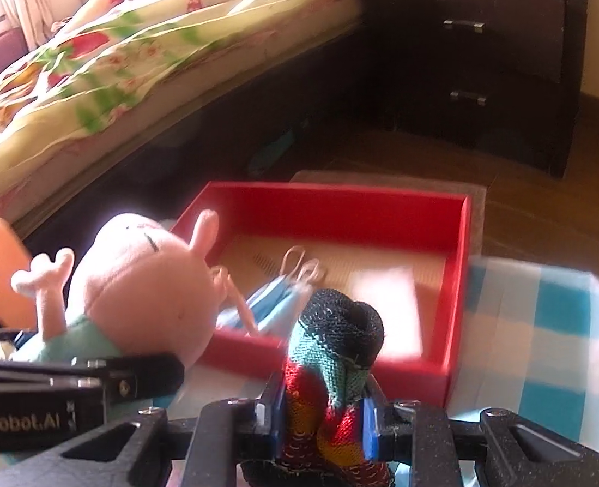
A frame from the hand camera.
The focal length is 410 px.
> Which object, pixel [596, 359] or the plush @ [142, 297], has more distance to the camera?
Pixel [596, 359].
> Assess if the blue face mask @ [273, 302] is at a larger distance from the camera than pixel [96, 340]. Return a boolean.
True
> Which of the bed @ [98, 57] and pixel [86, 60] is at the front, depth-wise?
The bed @ [98, 57].
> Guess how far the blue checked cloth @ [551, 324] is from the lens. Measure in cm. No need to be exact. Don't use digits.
Thirty centimetres.
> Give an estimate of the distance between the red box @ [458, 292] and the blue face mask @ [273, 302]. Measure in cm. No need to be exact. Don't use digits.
Sixteen centimetres.
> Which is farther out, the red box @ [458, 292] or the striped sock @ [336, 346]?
The red box.
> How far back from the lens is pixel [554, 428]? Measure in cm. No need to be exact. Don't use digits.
Twenty-four centimetres.
